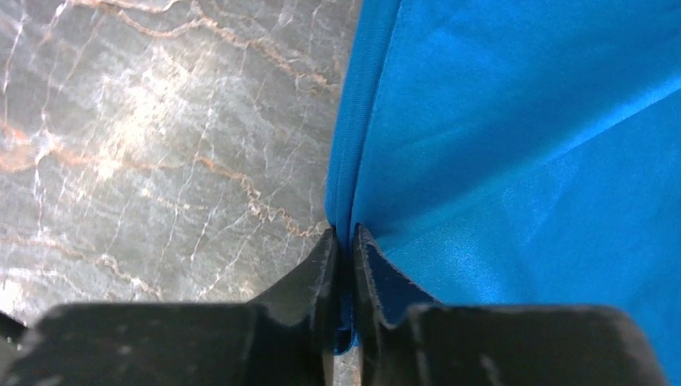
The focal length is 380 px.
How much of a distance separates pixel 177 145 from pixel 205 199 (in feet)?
0.073

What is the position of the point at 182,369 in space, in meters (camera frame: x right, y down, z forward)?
(-0.013, 0.014, 0.031)

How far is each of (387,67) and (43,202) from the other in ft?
0.440

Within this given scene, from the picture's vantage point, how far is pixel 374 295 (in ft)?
0.270

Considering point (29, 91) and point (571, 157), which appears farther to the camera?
point (571, 157)

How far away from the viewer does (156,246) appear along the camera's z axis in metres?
0.146

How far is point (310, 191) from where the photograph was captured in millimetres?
150

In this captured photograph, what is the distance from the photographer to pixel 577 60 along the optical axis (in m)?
0.145

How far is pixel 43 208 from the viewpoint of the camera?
13.9 centimetres

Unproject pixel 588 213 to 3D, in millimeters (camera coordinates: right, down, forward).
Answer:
(110, 9, 165)

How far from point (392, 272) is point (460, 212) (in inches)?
2.74

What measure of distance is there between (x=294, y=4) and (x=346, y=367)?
0.147 metres

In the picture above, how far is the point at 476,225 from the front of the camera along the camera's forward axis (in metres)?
0.159

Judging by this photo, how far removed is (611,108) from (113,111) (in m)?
0.188

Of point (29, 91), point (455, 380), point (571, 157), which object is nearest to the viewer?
point (455, 380)

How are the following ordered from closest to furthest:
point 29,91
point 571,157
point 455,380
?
point 455,380 → point 29,91 → point 571,157

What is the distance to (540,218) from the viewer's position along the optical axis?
0.533 feet

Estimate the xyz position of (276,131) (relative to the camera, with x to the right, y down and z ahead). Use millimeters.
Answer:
(-24, -23, 144)

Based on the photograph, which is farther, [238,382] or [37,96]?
[37,96]

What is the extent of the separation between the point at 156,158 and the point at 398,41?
0.098 metres

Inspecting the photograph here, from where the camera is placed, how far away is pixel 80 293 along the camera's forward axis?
0.146 metres

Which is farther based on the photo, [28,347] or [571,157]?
[571,157]

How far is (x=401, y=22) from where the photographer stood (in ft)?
0.458
